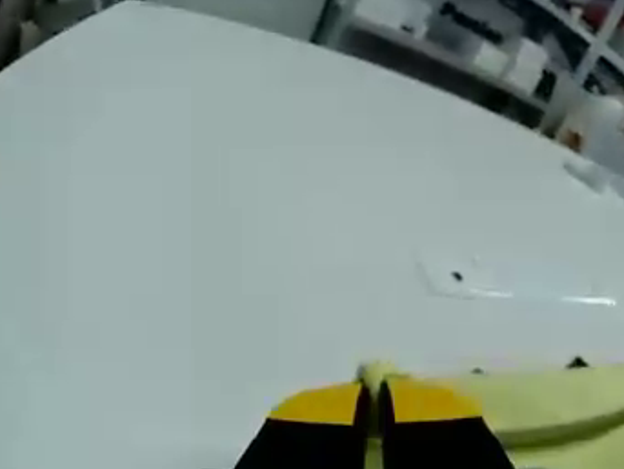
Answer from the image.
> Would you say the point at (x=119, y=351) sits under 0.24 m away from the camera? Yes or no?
Yes
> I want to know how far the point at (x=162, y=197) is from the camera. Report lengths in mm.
About 260 mm
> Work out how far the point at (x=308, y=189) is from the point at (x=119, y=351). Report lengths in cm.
About 20.6 cm
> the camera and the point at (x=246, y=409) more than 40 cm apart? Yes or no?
No
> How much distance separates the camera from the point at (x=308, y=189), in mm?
About 326 mm
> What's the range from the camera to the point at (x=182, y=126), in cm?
About 33.6 cm
